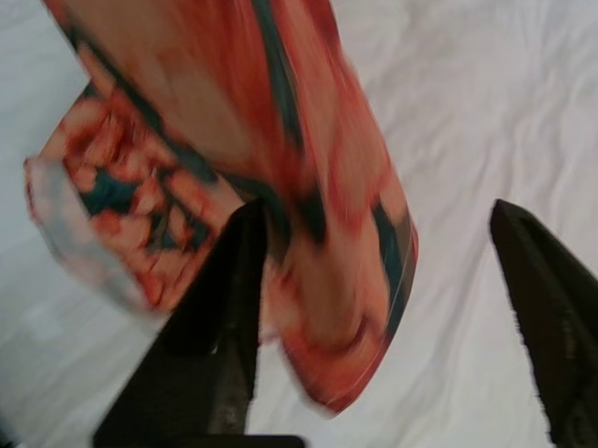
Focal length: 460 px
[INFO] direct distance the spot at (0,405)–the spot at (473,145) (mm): 662
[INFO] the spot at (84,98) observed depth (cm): 58
